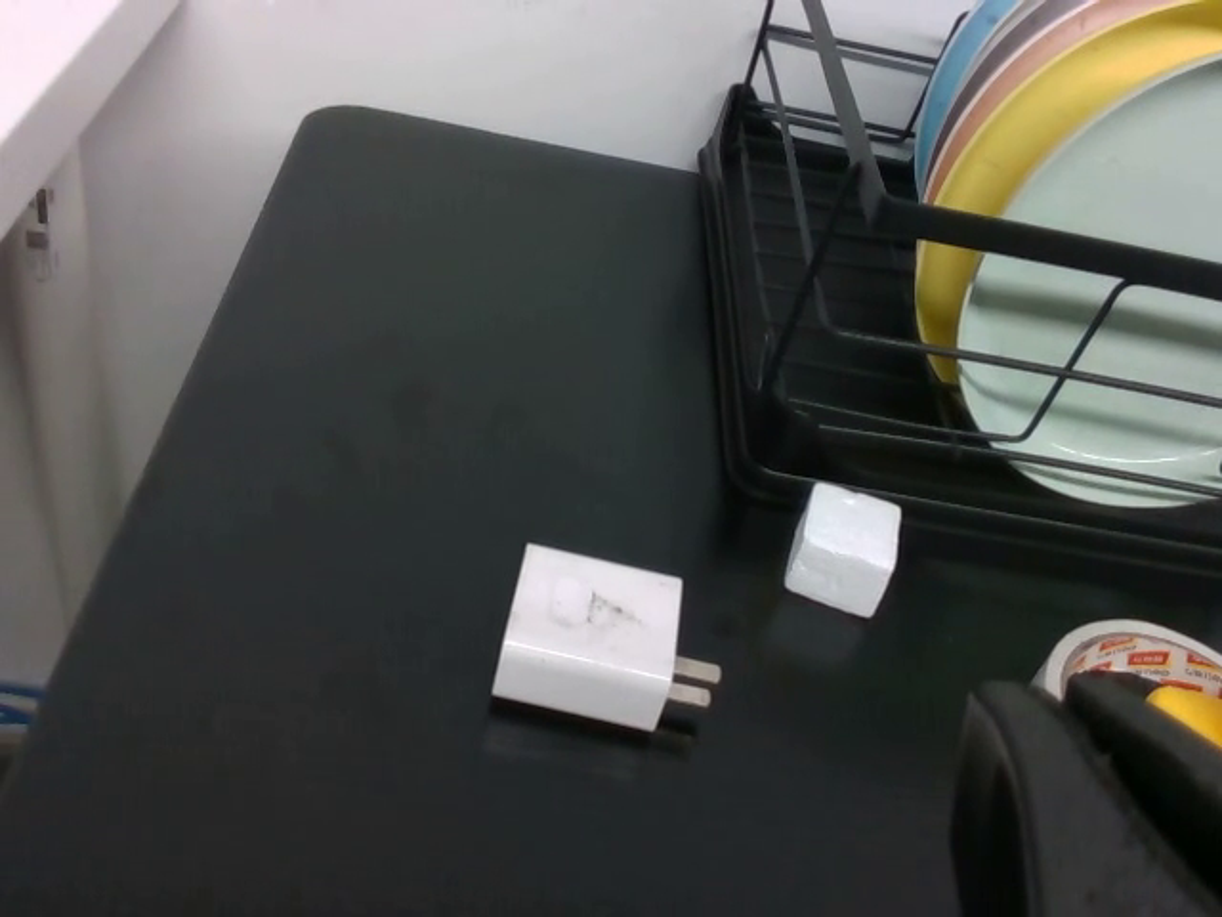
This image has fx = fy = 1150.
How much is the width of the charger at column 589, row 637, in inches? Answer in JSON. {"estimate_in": 2.8}
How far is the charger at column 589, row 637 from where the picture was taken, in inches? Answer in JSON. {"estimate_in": 14.2}
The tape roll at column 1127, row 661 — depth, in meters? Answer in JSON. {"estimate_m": 0.424}
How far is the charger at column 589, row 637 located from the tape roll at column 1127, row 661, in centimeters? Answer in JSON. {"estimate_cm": 20.6}
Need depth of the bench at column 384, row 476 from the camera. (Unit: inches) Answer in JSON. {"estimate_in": 17.4}
